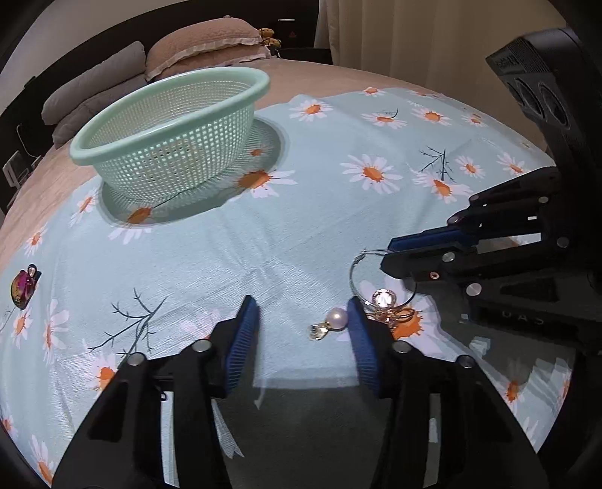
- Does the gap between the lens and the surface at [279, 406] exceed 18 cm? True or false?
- false
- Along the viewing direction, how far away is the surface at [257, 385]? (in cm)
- 9.1 cm
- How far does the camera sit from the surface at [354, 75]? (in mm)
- 539 mm
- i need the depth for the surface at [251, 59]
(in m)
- 0.930 m
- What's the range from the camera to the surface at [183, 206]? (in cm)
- 16.5 cm
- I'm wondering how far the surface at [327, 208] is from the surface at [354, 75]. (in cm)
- 62.5 cm
